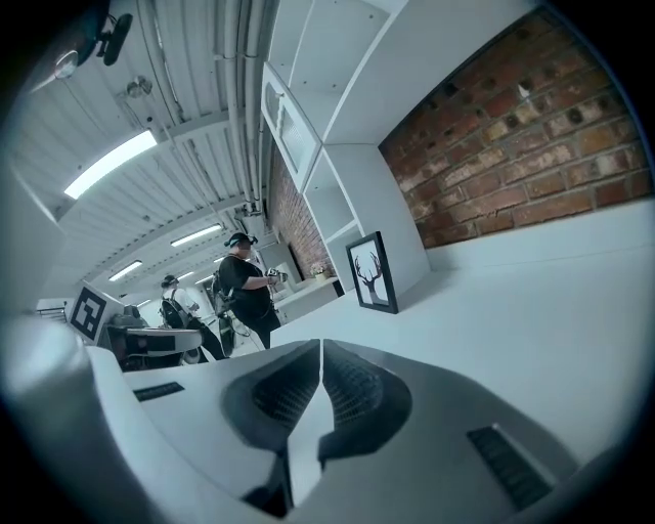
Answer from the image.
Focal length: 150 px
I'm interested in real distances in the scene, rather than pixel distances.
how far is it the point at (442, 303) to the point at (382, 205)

approx 32.0 cm

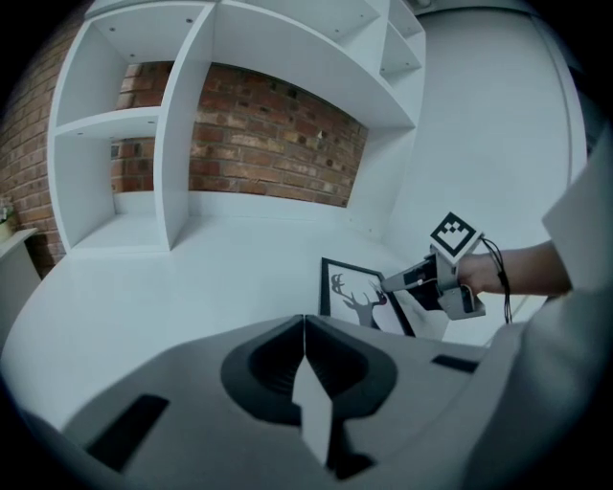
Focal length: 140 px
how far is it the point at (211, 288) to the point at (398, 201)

approx 66.3 cm

